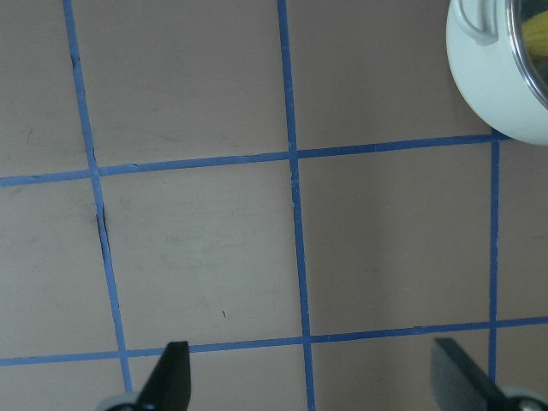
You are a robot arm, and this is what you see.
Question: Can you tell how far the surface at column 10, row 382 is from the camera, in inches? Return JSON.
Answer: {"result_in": 20.6}

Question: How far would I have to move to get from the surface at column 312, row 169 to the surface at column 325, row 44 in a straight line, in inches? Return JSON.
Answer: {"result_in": 5.6}

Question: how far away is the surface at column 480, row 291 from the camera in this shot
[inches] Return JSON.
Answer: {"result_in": 19.7}

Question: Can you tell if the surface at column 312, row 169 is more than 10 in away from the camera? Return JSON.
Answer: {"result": true}

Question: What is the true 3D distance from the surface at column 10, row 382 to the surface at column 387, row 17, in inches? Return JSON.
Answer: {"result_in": 26.0}

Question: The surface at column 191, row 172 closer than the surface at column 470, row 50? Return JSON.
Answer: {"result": false}

